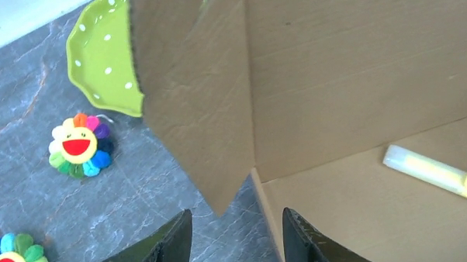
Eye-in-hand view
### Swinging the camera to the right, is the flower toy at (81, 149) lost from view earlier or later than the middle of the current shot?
earlier

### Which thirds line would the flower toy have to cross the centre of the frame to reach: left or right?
right

